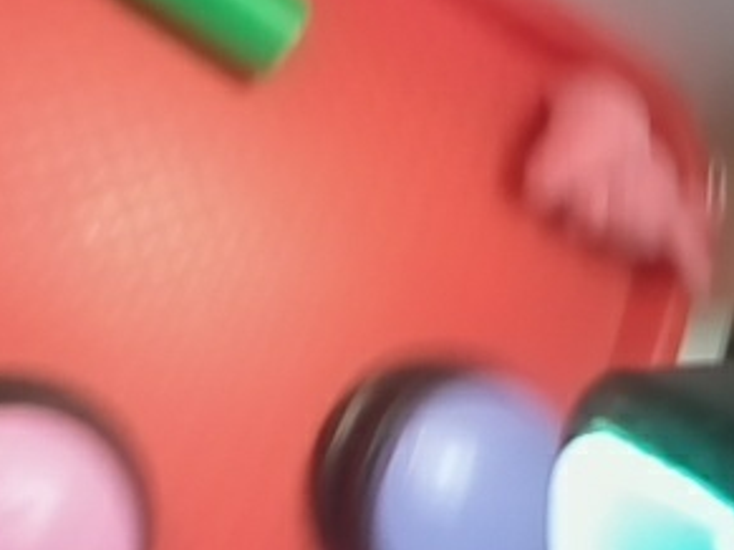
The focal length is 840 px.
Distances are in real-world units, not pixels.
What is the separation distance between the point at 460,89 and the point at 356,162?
52 millimetres

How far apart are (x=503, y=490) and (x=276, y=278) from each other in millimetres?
96

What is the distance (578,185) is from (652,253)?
0.144 feet

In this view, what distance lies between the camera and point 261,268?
27.1 cm

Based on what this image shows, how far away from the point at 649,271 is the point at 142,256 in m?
0.193

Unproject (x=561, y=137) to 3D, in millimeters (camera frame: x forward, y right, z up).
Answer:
(295, 68, 47)

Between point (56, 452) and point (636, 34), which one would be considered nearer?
point (56, 452)

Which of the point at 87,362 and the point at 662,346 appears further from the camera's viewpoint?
the point at 662,346

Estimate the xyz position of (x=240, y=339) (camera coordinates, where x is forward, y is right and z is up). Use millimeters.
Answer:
(266, -40, -21)

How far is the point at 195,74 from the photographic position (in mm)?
265

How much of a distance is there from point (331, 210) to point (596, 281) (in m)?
0.111

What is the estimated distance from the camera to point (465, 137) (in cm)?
30.9

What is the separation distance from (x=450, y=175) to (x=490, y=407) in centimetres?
8.6

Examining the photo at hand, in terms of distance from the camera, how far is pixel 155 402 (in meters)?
0.253

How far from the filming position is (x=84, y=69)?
0.816ft

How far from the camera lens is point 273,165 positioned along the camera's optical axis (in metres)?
0.275

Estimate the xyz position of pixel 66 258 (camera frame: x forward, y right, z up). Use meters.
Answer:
(0.243, -0.090, 0.004)

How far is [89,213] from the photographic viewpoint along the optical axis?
24.7 cm

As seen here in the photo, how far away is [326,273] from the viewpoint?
28.2 centimetres

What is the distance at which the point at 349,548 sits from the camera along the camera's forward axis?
0.263 metres

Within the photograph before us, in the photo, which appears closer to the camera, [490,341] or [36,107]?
[36,107]
